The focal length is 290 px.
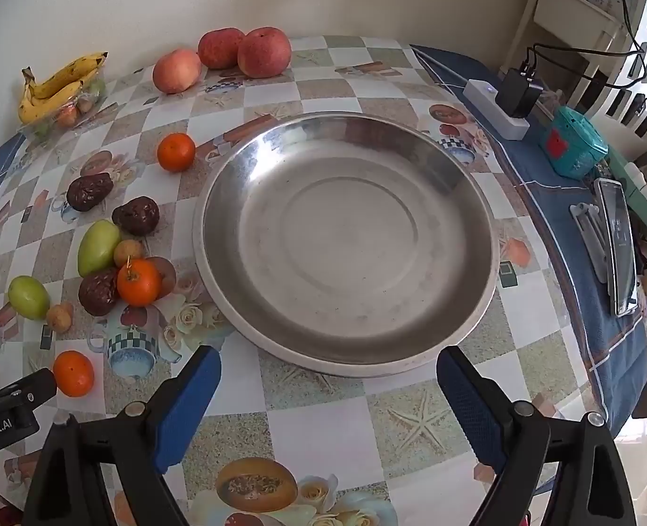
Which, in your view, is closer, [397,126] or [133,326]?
[133,326]

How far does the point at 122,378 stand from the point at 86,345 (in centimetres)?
4.9

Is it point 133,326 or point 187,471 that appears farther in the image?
point 133,326

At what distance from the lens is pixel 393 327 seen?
0.20 meters

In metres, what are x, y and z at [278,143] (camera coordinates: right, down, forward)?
(-0.041, -0.108, 0.245)

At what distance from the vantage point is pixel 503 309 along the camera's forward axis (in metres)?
0.21

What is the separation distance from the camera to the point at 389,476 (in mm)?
146

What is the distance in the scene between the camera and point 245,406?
0.552 ft

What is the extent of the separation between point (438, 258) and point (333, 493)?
191 mm

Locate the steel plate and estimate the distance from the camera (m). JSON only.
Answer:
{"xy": [347, 248], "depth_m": 0.225}

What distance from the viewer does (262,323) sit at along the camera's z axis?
0.18 meters

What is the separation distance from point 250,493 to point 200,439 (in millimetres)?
50

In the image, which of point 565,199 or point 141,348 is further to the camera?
point 565,199

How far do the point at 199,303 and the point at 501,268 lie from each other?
25.3 cm

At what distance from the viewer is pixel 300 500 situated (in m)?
0.14

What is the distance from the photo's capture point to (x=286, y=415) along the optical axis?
0.17 m

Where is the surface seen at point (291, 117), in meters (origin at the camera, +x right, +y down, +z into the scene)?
(-0.029, -0.135, 0.244)

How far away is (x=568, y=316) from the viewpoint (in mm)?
204
